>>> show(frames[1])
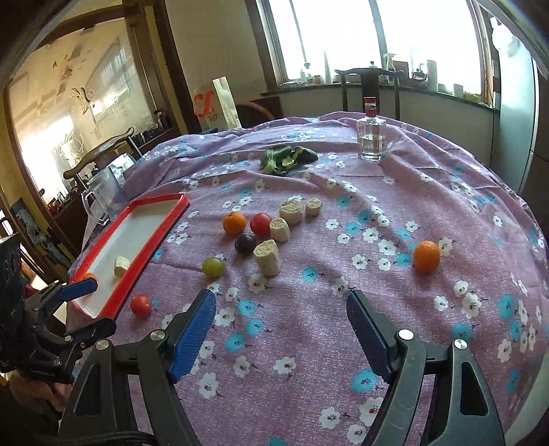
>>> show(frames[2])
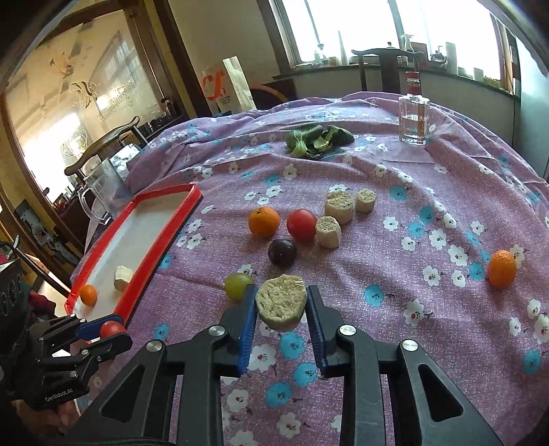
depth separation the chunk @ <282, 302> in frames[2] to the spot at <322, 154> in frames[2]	0.235 m.
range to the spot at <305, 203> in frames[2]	0.267 m.
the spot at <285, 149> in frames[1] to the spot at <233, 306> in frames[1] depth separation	0.231 m.
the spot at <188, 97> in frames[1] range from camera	1.461 m.
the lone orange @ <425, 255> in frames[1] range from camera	0.190 m.
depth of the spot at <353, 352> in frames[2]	0.066 m.
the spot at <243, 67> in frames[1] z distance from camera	1.338 m.
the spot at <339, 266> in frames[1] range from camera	0.234 m.
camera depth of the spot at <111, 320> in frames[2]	0.146 m.
